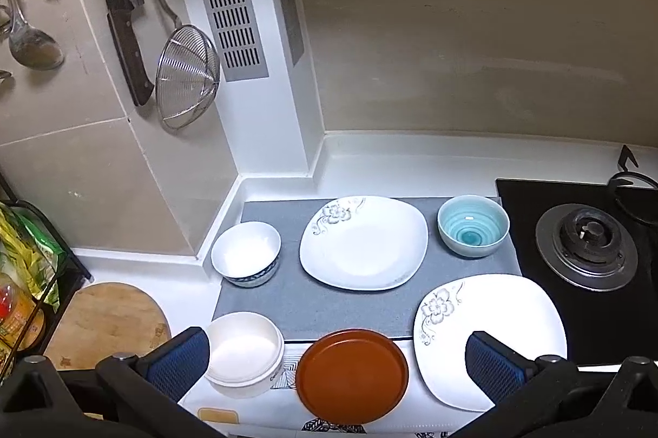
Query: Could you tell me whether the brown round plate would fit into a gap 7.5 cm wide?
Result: no
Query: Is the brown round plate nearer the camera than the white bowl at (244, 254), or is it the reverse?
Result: the brown round plate
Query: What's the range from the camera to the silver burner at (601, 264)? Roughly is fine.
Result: about 57 cm
